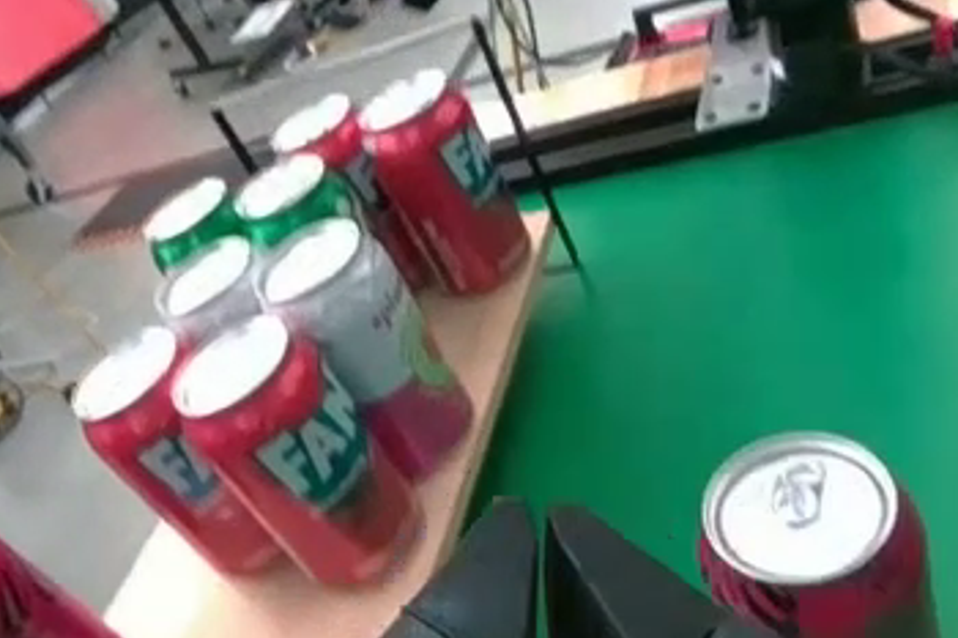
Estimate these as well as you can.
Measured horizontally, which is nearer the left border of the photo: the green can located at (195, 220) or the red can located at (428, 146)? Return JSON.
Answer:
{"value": "the green can"}
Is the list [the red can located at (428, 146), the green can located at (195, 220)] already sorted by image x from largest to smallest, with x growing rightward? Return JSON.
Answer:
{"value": "yes"}
